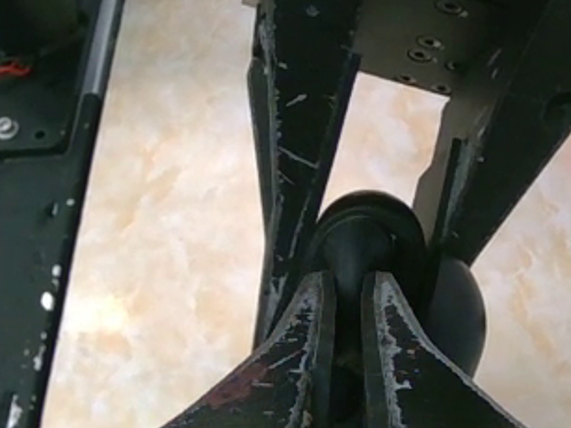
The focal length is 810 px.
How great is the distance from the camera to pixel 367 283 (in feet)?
0.442

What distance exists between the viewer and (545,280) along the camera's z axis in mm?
416

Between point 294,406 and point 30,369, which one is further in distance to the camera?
point 30,369

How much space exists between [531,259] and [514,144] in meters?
0.288

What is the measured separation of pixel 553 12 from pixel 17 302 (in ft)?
1.257

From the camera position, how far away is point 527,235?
43.1 centimetres

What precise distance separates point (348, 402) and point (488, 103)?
2.51 inches

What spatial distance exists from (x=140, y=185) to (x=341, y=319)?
36.9 cm

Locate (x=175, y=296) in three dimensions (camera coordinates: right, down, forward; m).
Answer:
(-0.057, 0.044, 0.444)

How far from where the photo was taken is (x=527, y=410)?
383mm

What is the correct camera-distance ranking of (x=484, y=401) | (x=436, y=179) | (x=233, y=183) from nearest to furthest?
(x=484, y=401)
(x=436, y=179)
(x=233, y=183)

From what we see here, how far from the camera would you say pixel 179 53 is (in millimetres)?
540

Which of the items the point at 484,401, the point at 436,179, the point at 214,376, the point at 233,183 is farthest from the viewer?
the point at 233,183

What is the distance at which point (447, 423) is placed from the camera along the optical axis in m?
0.080

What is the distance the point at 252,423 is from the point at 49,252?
1.337ft

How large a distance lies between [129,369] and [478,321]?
30.2cm

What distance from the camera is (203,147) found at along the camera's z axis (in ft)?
1.626

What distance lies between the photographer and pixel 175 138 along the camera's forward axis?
50.2cm

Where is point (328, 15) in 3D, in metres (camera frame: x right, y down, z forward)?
(0.008, -0.035, 0.142)

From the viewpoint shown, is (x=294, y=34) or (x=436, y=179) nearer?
(x=294, y=34)

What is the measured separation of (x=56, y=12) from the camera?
52.3 cm

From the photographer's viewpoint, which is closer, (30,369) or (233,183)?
(30,369)

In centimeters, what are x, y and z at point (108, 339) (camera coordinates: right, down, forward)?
(-9.1, 6.5, 43.7)
